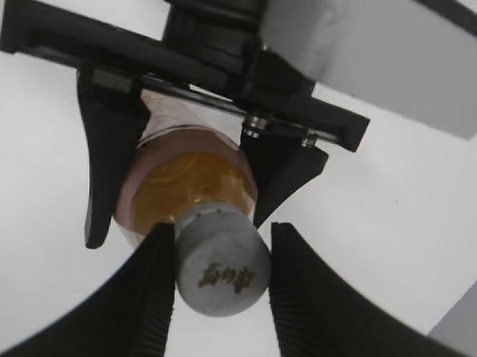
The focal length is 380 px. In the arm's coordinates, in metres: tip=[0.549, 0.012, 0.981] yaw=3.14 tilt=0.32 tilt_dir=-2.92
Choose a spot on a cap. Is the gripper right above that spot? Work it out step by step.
Cap: at (223, 268)
Spot straight below the gripper: (224, 254)
Error right in the picture ≈ -0.004 m
Error up in the picture ≈ 0.004 m
Picture right, in the arm's axes = (cos(yaw), sin(yaw)) = (cos(3.14), sin(3.14)) = (-1.000, 0.002)
Picture up, in the arm's axes = (-sin(yaw), cos(yaw)) = (-0.002, -1.000)
Move = error right × picture right + error up × picture up = -0.004 × (-1.000, 0.002) + 0.004 × (-0.002, -1.000) = (0.004, -0.004) m
Goal = tip + move = (0.549, 0.012) + (0.004, -0.004) = (0.553, 0.008) m
Distance to move = √(0.004² + (-0.004)²) = 0.006 m
Lined up (within 0.02 m)? 0.006 < 0.02, so yes
